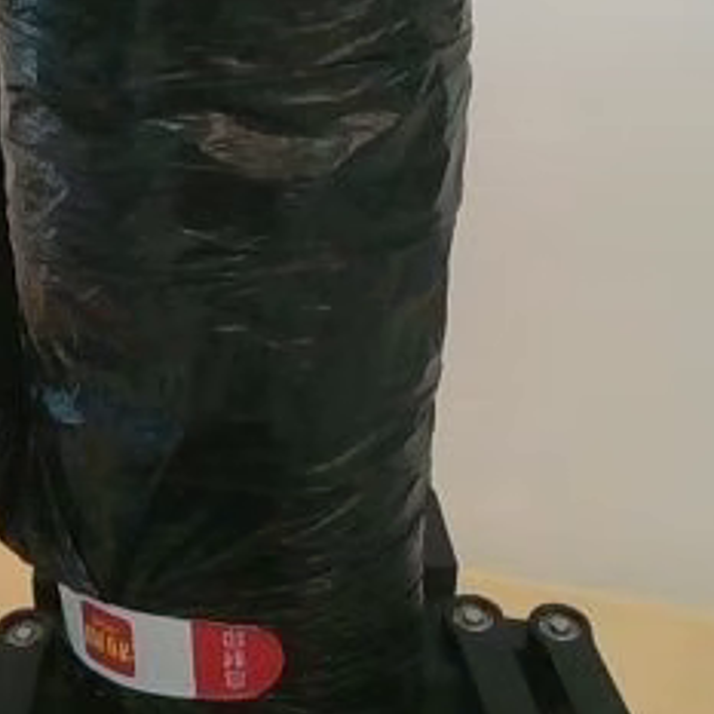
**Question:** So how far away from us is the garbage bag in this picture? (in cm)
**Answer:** 10.7 centimeters.

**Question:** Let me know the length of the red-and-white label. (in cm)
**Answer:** 2.4 centimeters.

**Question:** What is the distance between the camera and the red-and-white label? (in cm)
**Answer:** 12.8 centimeters.

